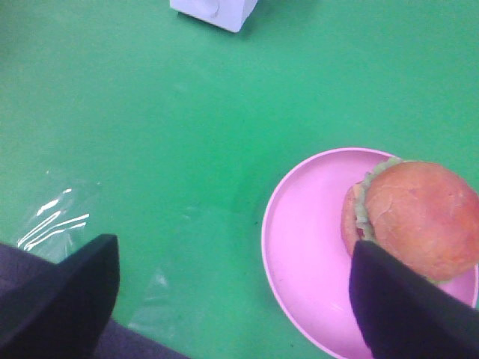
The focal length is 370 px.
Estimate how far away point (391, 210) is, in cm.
30.7
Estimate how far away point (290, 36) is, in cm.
47.2
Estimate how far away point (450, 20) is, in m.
0.510
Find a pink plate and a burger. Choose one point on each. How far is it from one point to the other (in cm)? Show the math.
Pink plate: at (307, 259), depth ~ 36.4 cm
Burger: at (413, 207), depth ~ 29.8 cm
Offset across the image ~ 9.3 cm
Depth offset = 36.4 - 29.8 = 6.6 cm
Straight-line distance = sqrt(offset across the image**2 + depth offset**2) = sqrt(9.3**2 + 6.6**2) = 11.4 cm
